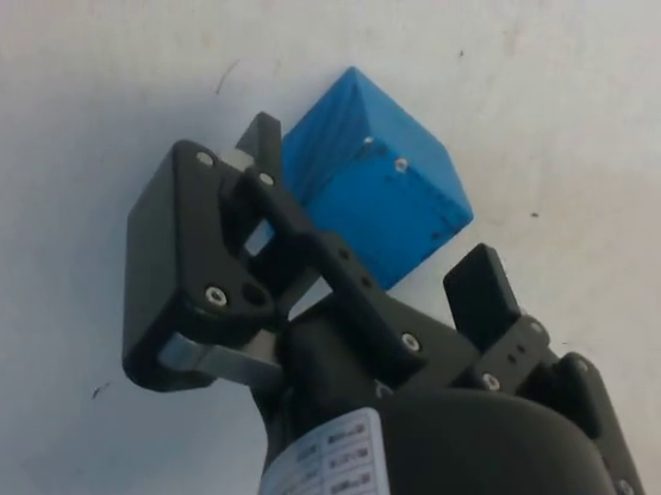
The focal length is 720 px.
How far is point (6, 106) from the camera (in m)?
0.256
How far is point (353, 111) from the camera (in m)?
0.229
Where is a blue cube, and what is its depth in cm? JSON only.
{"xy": [373, 179], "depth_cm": 22.0}
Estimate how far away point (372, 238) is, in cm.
23.6
